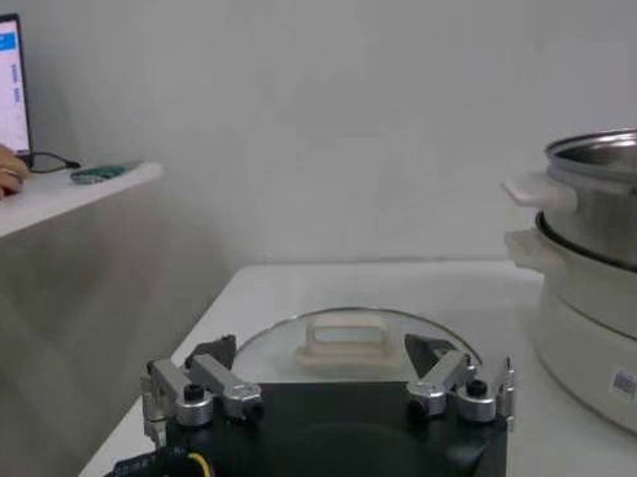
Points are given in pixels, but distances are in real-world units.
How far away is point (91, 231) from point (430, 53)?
703 mm

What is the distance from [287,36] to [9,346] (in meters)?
0.952

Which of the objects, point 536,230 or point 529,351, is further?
point 529,351

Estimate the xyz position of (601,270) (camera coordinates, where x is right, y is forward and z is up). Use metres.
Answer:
(0.220, 0.339, -0.025)

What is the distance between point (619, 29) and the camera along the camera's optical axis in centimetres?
59.6

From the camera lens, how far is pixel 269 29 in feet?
2.181

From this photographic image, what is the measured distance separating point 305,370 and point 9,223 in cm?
33.2

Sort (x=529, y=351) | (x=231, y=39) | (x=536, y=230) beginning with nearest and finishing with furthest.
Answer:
(x=536, y=230) → (x=529, y=351) → (x=231, y=39)

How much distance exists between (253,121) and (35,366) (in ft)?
2.652

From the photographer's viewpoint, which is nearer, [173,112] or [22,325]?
[173,112]

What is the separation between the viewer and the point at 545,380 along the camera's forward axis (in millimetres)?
432

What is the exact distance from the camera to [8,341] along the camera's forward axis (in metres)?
0.974

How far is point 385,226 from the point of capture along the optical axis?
2.441 feet

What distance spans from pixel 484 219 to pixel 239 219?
1.393 feet

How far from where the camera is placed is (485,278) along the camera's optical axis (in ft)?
2.175

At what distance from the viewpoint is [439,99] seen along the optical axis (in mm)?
663

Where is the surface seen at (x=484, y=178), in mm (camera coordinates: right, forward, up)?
(264, 693, 96)

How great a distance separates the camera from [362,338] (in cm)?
45.4

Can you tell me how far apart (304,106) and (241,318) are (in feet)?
1.156

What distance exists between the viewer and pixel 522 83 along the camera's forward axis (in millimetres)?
638

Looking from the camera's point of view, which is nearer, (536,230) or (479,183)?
(536,230)

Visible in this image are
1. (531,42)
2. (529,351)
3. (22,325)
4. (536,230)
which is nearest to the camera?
(536,230)

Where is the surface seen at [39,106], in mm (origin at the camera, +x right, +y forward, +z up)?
(-520, 766, 245)
